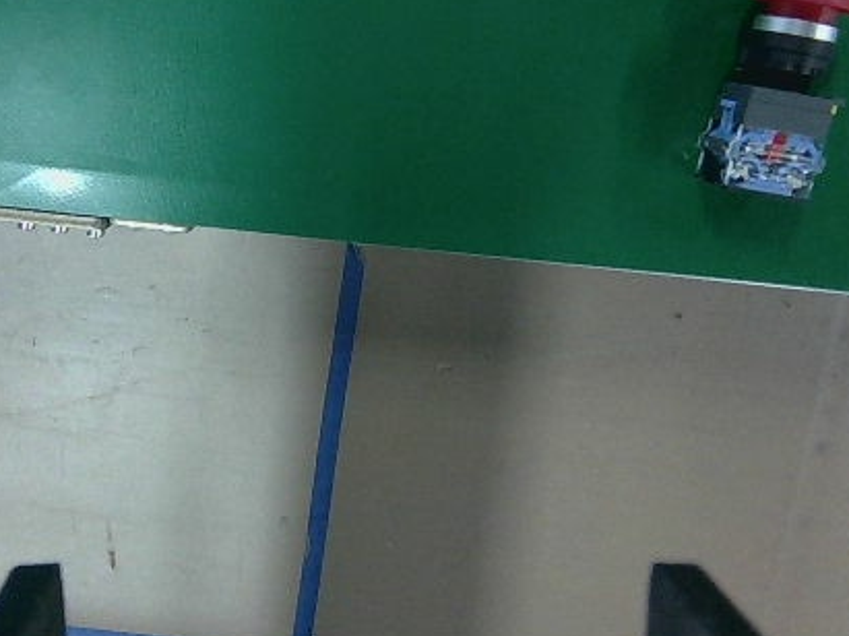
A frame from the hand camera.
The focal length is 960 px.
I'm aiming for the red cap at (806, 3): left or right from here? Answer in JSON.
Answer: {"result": "right"}
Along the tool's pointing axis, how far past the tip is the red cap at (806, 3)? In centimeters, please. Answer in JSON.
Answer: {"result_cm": 21.8}
